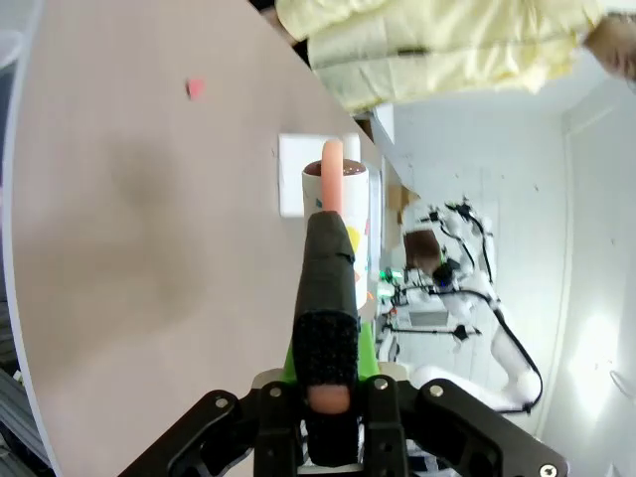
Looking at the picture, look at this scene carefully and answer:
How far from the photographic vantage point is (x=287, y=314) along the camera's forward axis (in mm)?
502

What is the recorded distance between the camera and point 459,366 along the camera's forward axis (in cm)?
381.1

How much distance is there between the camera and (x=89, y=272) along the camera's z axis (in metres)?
0.188

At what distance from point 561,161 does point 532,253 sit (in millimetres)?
1167

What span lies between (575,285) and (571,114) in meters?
1.937

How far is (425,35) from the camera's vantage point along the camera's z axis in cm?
59.6

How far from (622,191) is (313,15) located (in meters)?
3.081

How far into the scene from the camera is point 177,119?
0.846 feet

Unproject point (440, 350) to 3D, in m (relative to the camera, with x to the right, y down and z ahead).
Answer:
(1.318, 1.065, 3.855)

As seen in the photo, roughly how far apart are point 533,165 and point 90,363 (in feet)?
14.480

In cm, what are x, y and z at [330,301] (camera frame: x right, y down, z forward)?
(0.1, 1.3, 10.0)

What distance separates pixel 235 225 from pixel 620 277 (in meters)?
3.267

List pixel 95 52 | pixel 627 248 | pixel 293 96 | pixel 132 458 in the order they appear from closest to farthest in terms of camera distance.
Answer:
1. pixel 95 52
2. pixel 132 458
3. pixel 293 96
4. pixel 627 248

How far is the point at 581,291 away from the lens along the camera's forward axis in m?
3.165

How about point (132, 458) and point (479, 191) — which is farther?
point (479, 191)

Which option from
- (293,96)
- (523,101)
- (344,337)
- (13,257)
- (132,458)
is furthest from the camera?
(523,101)

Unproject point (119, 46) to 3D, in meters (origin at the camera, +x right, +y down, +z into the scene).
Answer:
(-0.139, -0.143, 0.186)

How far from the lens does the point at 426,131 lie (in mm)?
3949

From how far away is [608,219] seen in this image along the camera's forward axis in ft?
8.452

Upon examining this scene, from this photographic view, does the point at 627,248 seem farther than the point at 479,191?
No

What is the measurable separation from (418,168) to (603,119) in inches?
86.03

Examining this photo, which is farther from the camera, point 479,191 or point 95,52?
point 479,191

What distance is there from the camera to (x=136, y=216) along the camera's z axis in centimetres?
22.6
